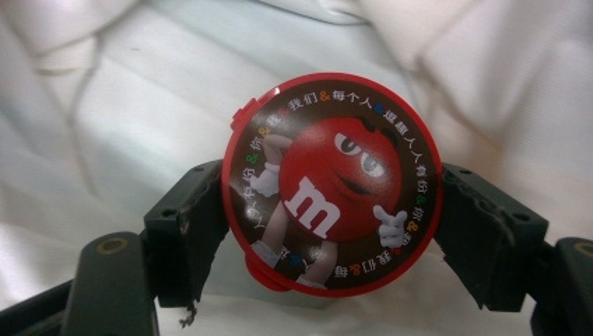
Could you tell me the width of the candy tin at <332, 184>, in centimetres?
6.4 cm.

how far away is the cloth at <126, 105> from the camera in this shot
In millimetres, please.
157 mm.

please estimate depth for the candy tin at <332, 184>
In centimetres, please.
8.8 cm.

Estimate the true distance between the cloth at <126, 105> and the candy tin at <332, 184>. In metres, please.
0.126 m.

